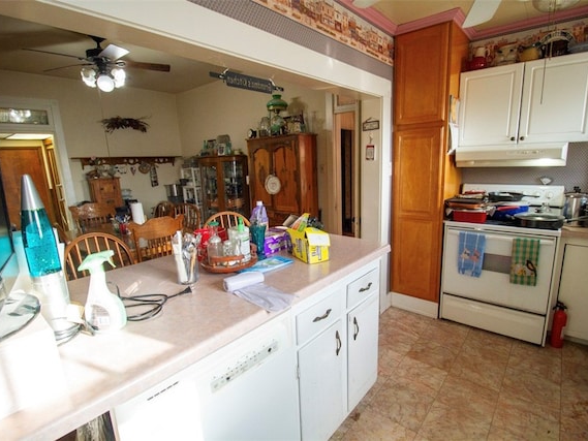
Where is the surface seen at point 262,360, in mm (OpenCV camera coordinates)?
(-112, 514, 1119)

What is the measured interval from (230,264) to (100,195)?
3891mm

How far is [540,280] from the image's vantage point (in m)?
2.25

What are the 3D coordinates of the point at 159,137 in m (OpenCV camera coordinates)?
(-2.26, -1.39, 5.19)

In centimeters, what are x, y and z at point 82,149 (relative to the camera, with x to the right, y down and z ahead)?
(-299, -101, 438)

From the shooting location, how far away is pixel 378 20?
92.1 inches

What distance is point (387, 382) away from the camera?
2.04 metres

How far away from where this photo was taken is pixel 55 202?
4.57 metres

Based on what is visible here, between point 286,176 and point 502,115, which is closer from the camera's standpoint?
point 502,115

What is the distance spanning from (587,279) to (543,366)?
707 mm

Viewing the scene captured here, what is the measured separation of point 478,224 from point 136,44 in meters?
2.57

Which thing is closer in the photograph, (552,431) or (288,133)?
(552,431)

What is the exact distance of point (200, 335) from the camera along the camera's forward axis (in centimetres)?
94

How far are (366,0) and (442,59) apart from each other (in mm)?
1277

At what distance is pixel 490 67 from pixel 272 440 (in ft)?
10.2

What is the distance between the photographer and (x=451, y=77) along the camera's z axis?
2.46 metres

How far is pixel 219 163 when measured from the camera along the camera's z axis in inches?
166

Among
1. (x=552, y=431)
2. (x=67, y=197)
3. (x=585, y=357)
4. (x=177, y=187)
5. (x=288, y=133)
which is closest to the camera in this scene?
(x=552, y=431)

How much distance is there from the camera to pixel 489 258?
2.46m

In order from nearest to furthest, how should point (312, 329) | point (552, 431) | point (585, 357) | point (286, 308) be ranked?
point (286, 308), point (312, 329), point (552, 431), point (585, 357)

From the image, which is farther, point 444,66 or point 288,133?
point 288,133

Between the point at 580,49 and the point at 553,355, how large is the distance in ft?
7.39

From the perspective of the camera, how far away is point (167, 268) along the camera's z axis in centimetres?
160
